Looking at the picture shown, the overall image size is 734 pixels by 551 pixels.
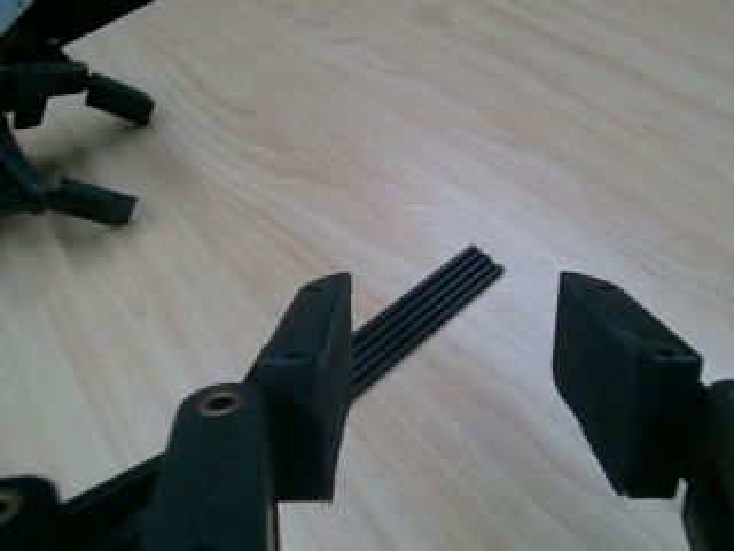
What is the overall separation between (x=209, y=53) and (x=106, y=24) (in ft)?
0.447

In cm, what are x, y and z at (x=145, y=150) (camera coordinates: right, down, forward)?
(-15.4, -8.8, 36.3)

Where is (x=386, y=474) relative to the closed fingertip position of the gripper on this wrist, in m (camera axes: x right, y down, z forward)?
(-0.010, 0.077, 0.099)

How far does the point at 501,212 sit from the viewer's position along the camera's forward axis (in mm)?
272

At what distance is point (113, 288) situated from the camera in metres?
0.296

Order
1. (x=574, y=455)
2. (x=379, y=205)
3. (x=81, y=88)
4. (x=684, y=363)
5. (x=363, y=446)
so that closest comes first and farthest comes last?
1. (x=684, y=363)
2. (x=574, y=455)
3. (x=363, y=446)
4. (x=379, y=205)
5. (x=81, y=88)

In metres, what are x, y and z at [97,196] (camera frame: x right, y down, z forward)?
(-0.153, -0.045, 0.299)

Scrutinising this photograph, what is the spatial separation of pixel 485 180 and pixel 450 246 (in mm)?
51

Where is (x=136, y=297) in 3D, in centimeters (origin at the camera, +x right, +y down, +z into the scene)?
(-12.7, 1.2, 29.0)

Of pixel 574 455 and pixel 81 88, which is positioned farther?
pixel 81 88

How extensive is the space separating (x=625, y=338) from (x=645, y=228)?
0.685 ft

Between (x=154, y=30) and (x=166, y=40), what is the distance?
2.3 cm

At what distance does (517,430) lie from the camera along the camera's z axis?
0.208m

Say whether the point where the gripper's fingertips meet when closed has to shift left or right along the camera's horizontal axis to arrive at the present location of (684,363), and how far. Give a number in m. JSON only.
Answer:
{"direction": "right", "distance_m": 0.025}

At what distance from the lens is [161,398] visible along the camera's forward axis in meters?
0.252

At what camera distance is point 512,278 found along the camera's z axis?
0.248 m

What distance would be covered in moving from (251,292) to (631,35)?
0.310 metres

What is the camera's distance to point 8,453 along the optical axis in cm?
25.1

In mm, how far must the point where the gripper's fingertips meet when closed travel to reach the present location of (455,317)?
135

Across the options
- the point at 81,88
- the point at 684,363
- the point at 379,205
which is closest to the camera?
the point at 684,363

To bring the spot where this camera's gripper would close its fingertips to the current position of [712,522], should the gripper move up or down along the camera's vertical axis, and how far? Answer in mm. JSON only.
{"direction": "down", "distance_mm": 25}

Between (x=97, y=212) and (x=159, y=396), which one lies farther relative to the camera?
(x=97, y=212)

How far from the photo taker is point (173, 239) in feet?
1.016

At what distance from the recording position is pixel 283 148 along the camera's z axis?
33.6cm

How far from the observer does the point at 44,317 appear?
29.4 cm

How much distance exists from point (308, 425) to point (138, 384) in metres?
0.215

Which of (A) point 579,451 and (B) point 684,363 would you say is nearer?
(B) point 684,363
